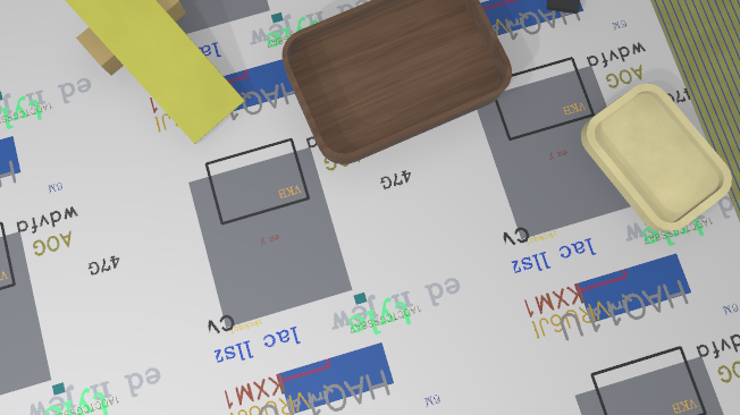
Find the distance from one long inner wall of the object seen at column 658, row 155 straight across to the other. 0.071 m
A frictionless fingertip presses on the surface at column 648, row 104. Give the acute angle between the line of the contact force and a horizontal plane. 90°
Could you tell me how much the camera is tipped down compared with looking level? 83°
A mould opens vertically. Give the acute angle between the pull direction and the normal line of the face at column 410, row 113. 0°
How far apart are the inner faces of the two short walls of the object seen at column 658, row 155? 0.107 m
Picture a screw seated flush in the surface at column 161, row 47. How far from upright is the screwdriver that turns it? 16°
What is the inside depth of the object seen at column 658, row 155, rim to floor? 0.008 m
